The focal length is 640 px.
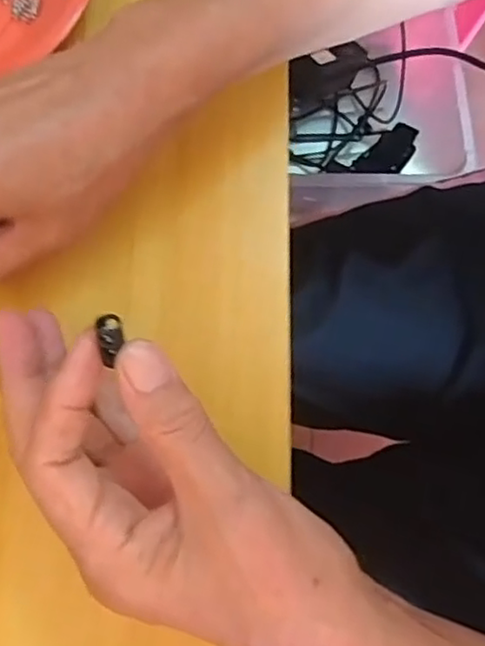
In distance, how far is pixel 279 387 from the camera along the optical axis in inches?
11.36

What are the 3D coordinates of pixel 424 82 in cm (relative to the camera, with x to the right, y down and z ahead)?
(19.7, -26.5, 70.6)

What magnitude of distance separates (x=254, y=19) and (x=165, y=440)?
0.162 meters

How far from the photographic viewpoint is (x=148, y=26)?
0.233 meters

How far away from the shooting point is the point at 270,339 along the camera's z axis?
0.295 metres

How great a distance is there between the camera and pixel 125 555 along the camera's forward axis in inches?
7.95

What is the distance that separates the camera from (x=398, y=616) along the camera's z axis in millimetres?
236

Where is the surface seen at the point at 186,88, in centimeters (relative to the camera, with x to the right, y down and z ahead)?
(-2.2, -8.9, 23.6)

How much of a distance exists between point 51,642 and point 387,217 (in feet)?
1.109

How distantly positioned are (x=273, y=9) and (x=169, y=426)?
16.7cm

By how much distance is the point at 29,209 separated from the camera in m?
0.228

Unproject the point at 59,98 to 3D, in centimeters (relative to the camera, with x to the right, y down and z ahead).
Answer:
(-6.7, -8.2, 22.2)

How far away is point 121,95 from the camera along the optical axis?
227 mm

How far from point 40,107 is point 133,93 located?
0.035 meters

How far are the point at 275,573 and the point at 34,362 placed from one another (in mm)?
112

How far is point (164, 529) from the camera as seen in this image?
0.207 m

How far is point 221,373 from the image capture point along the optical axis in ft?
0.937

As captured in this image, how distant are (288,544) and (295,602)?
0.017 m
